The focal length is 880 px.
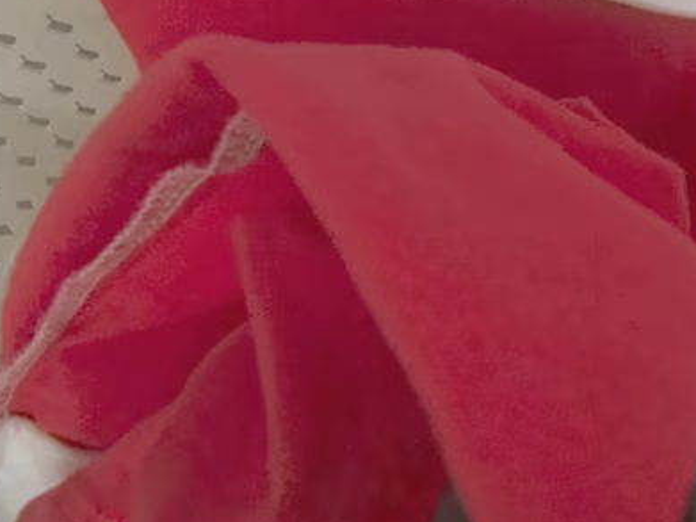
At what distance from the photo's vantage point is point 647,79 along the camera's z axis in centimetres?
13.7

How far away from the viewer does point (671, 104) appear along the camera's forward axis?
0.138 meters

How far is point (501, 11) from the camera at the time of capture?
138mm

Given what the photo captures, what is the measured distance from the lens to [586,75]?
139mm
